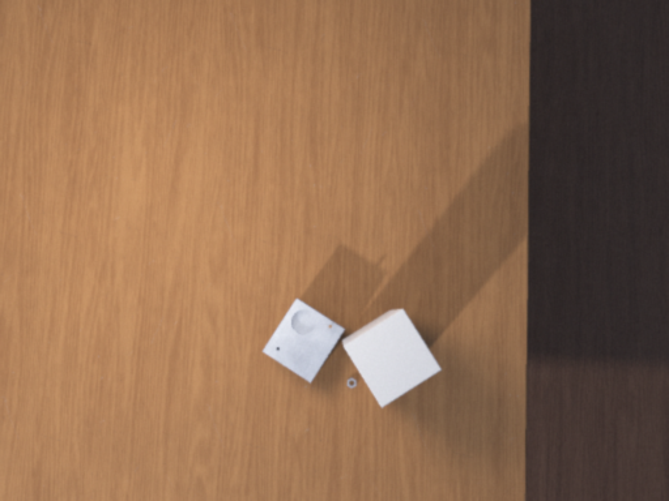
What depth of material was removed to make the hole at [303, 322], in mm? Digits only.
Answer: 8
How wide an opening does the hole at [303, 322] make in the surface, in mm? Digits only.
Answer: 35
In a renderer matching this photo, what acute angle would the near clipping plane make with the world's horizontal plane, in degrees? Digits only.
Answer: 6
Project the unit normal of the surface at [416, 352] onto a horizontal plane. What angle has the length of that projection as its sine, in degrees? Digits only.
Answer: 0
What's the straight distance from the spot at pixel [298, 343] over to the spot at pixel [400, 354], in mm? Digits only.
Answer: 189
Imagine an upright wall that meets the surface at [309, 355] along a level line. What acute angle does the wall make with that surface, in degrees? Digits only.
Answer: 90
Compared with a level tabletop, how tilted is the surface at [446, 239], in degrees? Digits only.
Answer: 0
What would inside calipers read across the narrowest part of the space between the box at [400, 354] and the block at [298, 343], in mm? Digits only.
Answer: 7
